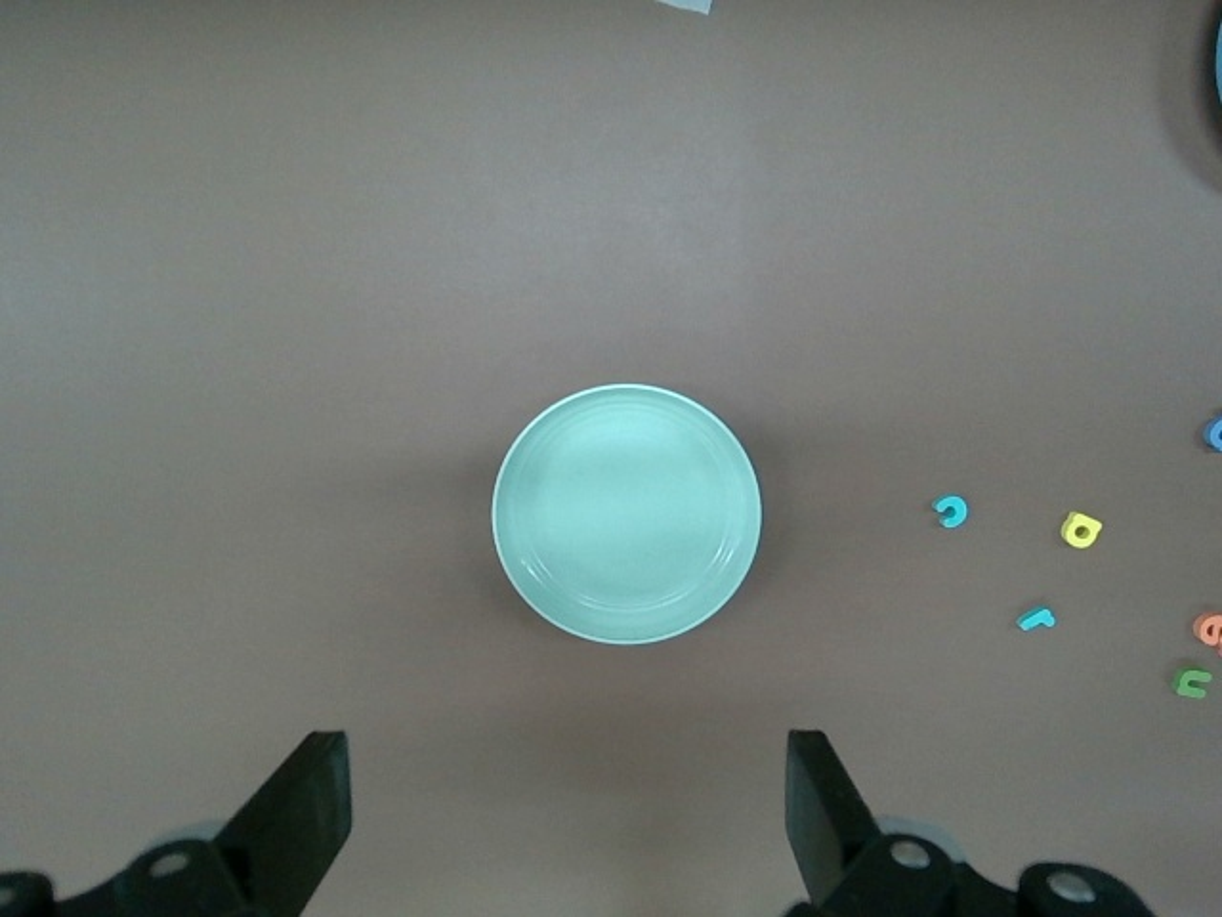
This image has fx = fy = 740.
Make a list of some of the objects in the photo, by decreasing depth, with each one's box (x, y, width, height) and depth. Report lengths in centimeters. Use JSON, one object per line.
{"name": "yellow plastic letter", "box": [1062, 512, 40, 36], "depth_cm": 56.8}
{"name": "turquoise plate", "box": [493, 384, 269, 260], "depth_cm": 56.2}

